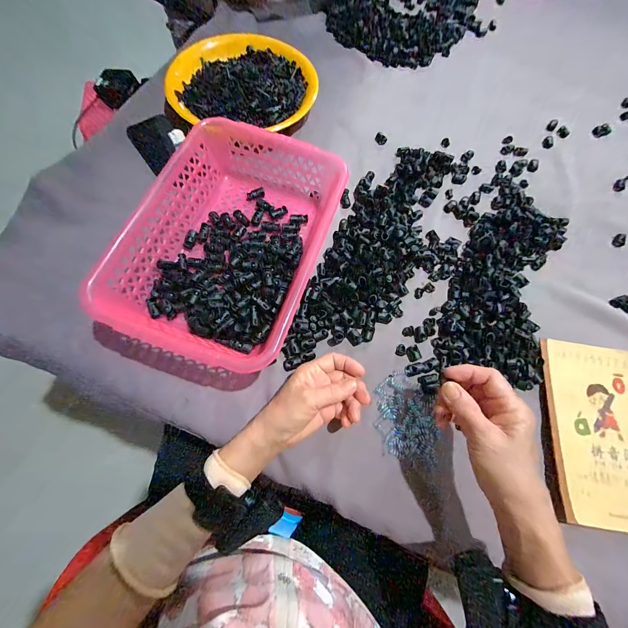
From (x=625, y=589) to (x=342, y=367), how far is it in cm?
38.5

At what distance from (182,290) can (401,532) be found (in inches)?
14.81

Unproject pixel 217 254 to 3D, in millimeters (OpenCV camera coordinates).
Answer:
(-133, -82, 383)

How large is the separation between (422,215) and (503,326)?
0.650ft

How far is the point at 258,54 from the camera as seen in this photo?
1.651 feet

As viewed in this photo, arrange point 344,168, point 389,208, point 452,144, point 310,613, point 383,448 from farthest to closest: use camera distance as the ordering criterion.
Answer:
point 452,144
point 389,208
point 344,168
point 383,448
point 310,613

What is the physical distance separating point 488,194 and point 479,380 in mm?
353

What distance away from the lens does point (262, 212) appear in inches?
16.34

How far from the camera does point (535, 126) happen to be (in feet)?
1.752

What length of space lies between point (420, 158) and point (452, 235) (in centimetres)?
14.2

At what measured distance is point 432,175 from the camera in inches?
17.90

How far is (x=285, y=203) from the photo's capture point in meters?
0.424

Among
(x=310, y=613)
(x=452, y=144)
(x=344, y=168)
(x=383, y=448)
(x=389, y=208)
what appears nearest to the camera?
(x=310, y=613)

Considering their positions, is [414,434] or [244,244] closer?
[414,434]

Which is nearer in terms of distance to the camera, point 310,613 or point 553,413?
point 310,613

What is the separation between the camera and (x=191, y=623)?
0.845 feet

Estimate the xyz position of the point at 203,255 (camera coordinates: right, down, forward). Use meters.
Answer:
(-0.152, -0.080, 0.384)

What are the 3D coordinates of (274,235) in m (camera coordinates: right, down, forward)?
(-0.057, -0.112, 0.399)

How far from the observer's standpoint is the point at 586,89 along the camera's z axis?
57.8 centimetres

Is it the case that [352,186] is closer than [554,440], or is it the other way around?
[554,440]

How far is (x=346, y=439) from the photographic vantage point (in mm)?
329

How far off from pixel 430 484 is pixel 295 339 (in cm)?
22.7

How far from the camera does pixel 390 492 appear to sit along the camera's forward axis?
0.316m
